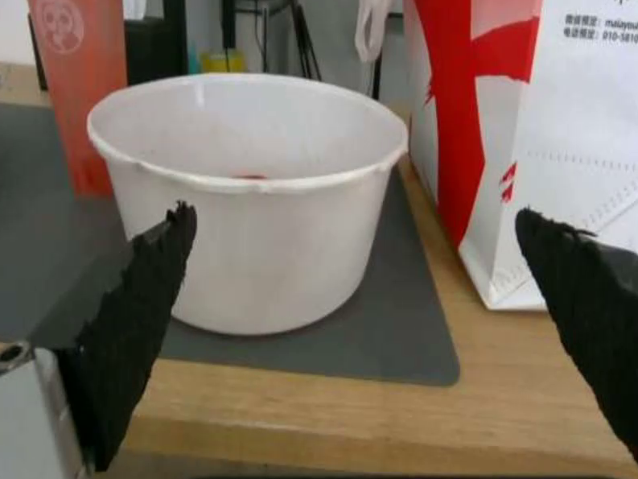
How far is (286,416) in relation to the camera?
8.81 inches

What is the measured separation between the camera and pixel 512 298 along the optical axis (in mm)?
297

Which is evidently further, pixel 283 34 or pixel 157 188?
pixel 283 34

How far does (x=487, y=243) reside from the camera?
28.9 cm

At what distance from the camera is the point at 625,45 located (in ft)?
0.742

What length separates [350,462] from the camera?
22.2 centimetres

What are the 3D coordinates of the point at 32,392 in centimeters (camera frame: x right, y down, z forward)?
(-4.7, 1.9, 6.5)

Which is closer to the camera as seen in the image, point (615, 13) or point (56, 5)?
point (615, 13)

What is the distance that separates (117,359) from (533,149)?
10.16 inches

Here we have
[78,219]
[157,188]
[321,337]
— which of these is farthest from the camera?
[78,219]

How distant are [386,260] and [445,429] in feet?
0.461

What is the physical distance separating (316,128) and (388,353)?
0.628ft

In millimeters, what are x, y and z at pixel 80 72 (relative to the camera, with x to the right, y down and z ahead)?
(-211, -112, 343)

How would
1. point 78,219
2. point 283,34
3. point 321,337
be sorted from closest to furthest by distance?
point 321,337 → point 78,219 → point 283,34

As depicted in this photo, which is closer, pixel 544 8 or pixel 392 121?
pixel 544 8

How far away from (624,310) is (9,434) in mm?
116

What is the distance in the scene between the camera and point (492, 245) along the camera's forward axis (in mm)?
284

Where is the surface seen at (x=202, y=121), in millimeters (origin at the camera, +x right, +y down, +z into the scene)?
(-114, -86, 381)

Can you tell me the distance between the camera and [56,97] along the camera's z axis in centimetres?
35.4

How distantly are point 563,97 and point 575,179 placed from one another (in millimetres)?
46

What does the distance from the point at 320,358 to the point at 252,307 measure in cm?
5.1

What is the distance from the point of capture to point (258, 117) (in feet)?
1.299

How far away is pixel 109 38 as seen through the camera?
351 millimetres
